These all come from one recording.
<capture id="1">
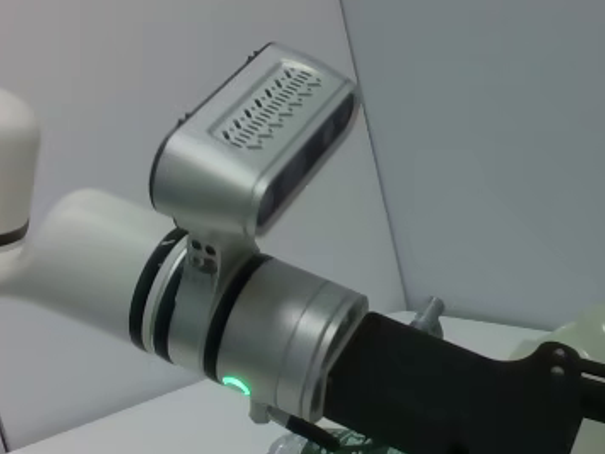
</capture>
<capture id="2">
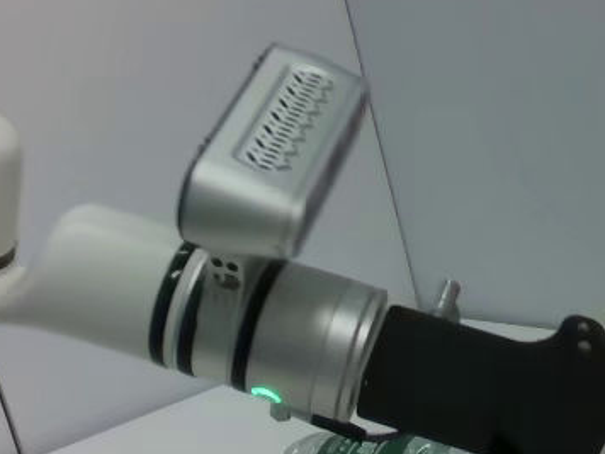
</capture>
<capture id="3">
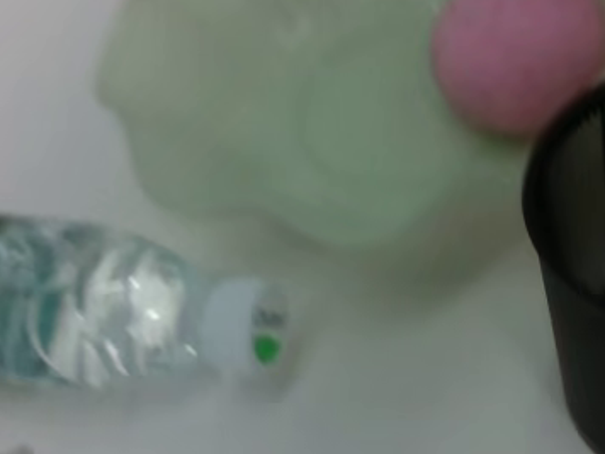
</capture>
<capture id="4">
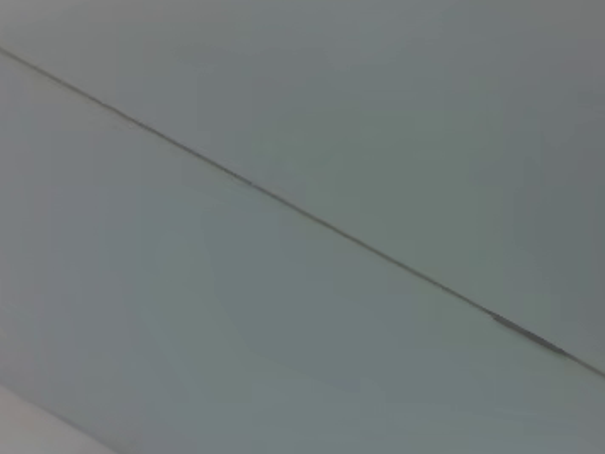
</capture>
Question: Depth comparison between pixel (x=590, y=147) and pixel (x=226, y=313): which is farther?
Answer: Pixel (x=226, y=313) is farther.

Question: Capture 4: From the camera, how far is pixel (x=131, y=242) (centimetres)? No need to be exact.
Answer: Roughly 74 cm from the viewpoint.

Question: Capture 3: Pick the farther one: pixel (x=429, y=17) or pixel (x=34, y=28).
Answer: Pixel (x=34, y=28) is more distant.

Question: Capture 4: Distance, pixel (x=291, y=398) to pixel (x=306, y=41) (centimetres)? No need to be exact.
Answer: Estimated: 30 cm.

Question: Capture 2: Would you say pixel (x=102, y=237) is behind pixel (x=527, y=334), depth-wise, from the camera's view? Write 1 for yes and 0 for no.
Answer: 0

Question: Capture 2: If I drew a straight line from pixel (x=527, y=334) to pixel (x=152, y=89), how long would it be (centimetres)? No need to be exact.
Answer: Looks like 39 cm.

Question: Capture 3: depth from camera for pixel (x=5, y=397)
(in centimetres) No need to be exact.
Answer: 40 cm.

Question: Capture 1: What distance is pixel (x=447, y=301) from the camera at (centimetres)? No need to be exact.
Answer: Depth: 97 cm.

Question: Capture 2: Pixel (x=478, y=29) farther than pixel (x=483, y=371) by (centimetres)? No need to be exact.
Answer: My estimate is 44 cm.

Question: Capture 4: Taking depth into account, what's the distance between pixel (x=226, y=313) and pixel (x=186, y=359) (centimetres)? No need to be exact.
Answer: Just about 8 cm.

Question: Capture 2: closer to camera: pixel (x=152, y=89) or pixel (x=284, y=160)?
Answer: Pixel (x=284, y=160) is closer to the camera.

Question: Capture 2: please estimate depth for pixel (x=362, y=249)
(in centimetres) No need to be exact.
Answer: Pixel (x=362, y=249) sits about 101 cm away.

